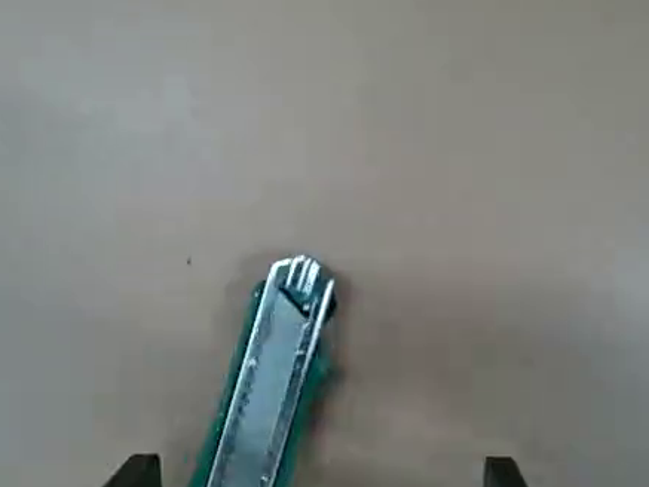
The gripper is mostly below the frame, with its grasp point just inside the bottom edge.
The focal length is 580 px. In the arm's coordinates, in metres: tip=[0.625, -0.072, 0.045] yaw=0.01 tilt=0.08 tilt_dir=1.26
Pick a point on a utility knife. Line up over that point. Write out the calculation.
Utility knife: pixel (259, 429)
Spot straight below the gripper: (330, 423)
Offset right in the picture ≈ -0.022 m
Offset up in the picture ≈ 0.002 m
Picture right, in the arm's axes = (cos(yaw), sin(yaw)) = (cos(0.01), sin(0.01)) = (1.000, 0.010)
Picture up, in the arm's axes = (-sin(yaw), cos(yaw)) = (-0.010, 1.000)
Move = offset right * picture right + offset up * picture up = -0.022 * (1.000, 0.010) + 0.002 * (-0.010, 1.000) = (-0.022, 0.002) m
Goal = tip + move = (0.625, -0.072) + (-0.022, 0.002) = (0.603, -0.070) m
Length of the move = sqrt((-0.022)^2 + 0.002^2) = 0.022 m
Already lined up (within 0.02 m)? 0.022 >= 0.02, so no
